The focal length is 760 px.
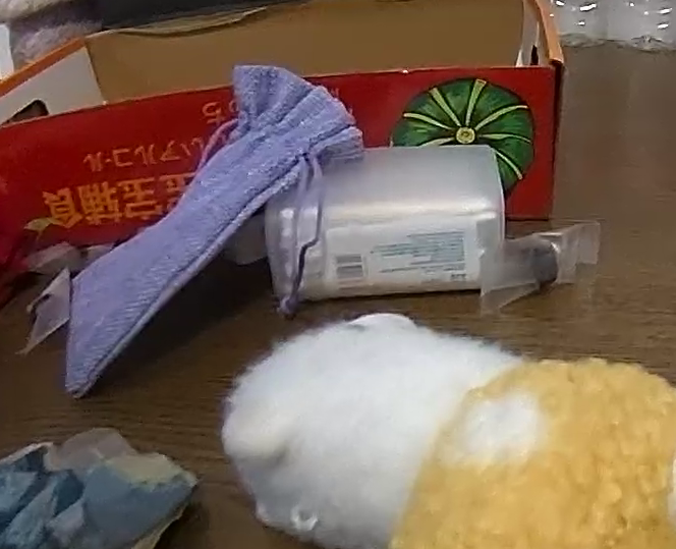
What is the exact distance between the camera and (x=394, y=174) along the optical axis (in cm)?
27.9

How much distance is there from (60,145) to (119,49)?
0.240 meters

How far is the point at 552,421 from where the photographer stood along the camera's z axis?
0.427 ft

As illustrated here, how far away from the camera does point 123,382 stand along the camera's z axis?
0.262 meters

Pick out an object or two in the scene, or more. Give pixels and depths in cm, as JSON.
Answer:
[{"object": "white-and-yellow plush toy", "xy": [508, 520], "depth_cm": 11.6}, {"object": "red cardboard box", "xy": [152, 154], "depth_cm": 33.3}, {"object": "white plastic pack", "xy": [391, 235], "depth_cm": 26.3}]

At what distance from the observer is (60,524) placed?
17.4 cm

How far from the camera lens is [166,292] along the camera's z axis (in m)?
0.254

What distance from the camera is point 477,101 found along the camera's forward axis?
298 millimetres

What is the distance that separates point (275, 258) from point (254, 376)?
9.3 cm

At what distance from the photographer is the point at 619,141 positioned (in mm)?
409

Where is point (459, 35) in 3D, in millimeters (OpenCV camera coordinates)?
(77, -168, 503)

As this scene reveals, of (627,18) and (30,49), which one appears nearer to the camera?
(627,18)

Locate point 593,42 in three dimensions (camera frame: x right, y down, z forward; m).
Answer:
(0.213, -0.213, 0.623)

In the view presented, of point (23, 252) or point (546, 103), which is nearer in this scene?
point (546, 103)

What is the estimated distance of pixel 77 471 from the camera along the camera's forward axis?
0.601 ft

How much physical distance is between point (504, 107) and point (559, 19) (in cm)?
37.3

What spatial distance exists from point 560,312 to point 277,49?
34.3 centimetres

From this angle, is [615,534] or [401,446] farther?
[401,446]
